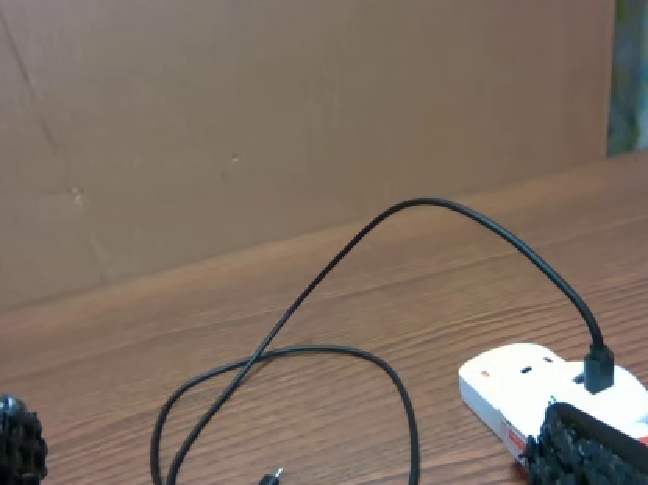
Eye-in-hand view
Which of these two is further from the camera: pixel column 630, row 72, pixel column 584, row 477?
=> pixel column 630, row 72
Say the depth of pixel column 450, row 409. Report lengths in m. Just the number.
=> 0.338
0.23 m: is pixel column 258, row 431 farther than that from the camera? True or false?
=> True
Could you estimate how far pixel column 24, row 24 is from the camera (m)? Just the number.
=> 0.501
